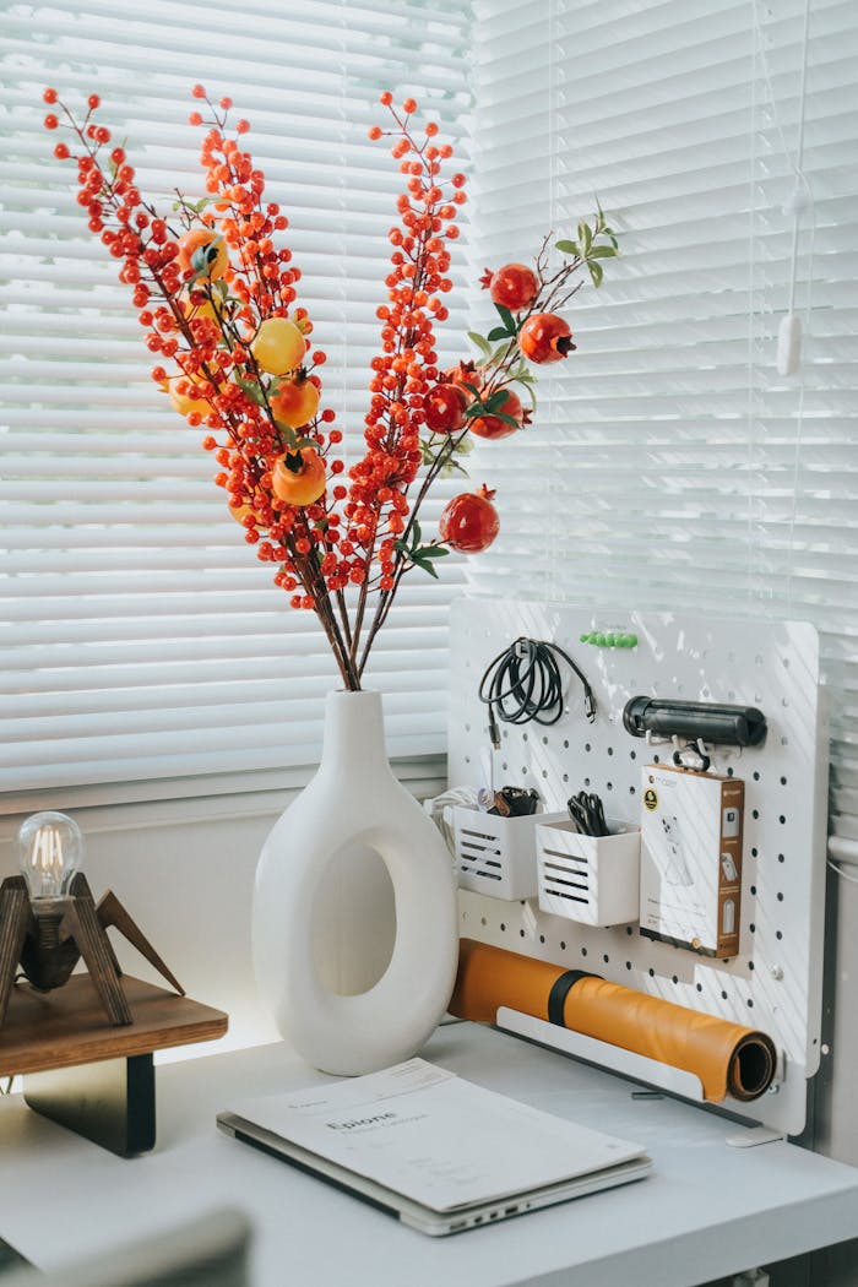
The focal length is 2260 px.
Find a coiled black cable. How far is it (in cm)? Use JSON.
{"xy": [528, 685], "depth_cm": 196.2}
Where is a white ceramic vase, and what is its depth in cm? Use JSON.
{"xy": [319, 881], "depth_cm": 181.1}
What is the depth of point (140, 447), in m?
1.925
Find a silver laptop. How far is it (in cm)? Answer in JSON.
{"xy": [436, 1146], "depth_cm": 162.9}
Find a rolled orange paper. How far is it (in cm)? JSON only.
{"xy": [617, 1019], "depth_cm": 179.4}
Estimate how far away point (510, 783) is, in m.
2.018
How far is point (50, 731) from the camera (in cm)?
189.5
